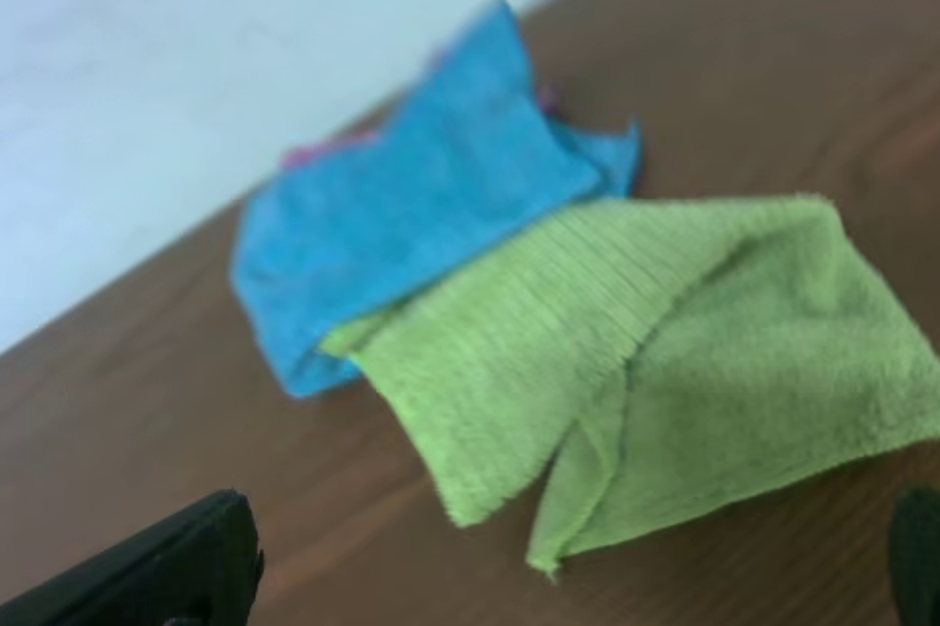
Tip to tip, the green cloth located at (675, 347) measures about 203 mm.
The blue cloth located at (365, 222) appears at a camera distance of 320 mm.
